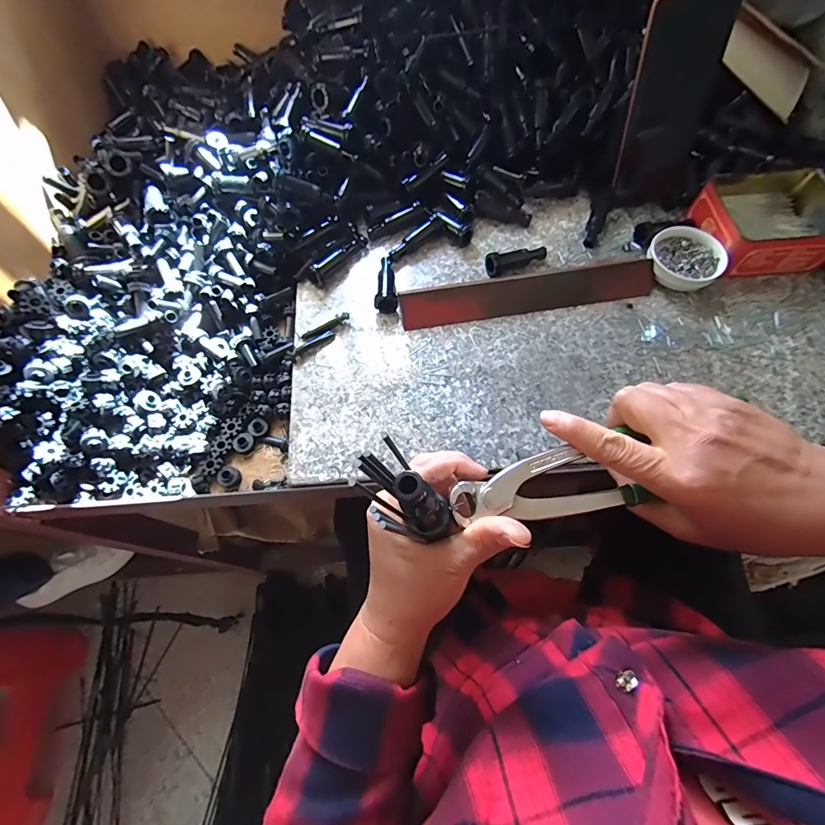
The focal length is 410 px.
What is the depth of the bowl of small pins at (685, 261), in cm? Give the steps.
Edges: (646, 256), (728, 256)
Physical size: about 8.4 cm
Apparent size = 728 - 646 = 82 px
Distance from the camera = focal length * physical size / apparent size = 410 * 8.4 / 82 = 42.0 cm
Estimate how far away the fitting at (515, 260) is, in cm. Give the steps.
Edges: (484, 264), (546, 257)
Physical size: about 6.6 cm
Apparent size = sqrt((546 - 484)^2 + (264 - 257)^2) = 62 px
Distance from the camera = focal length * physical size / apparent size = 410 * 6.6 / 62 = 43.6 cm
